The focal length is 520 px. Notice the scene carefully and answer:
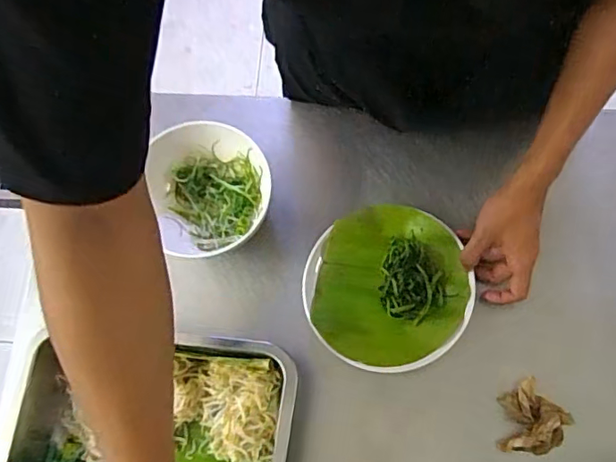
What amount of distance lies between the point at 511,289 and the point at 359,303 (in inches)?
6.91

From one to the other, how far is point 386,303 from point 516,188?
0.643ft

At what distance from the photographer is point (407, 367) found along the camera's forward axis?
1.839 ft

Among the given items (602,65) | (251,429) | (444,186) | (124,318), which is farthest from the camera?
(444,186)

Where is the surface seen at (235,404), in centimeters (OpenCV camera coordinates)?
(-7.6, 19.0, 56.2)

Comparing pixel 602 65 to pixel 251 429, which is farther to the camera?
pixel 251 429

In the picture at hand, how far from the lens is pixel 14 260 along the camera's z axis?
1733 millimetres

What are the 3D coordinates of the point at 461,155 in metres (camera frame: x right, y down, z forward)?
(0.196, -0.093, 0.643)

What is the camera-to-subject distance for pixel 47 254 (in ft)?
1.264

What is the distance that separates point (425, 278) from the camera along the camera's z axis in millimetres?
588

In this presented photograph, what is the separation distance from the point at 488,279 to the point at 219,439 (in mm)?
354

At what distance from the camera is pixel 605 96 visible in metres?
0.467

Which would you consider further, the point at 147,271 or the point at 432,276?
the point at 432,276

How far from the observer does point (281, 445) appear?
0.523 meters

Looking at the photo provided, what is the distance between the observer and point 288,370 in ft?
1.793

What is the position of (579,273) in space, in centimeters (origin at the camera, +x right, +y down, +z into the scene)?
(33.4, 5.1, 58.9)

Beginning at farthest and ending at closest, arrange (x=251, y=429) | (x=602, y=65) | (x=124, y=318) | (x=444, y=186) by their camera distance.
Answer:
(x=444, y=186)
(x=251, y=429)
(x=602, y=65)
(x=124, y=318)

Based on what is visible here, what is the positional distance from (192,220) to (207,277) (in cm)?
7.5

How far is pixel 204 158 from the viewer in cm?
67.6

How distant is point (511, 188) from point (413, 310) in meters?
0.176

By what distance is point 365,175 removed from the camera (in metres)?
0.670

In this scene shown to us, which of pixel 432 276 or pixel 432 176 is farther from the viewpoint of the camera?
pixel 432 176

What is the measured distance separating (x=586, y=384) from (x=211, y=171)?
1.698ft
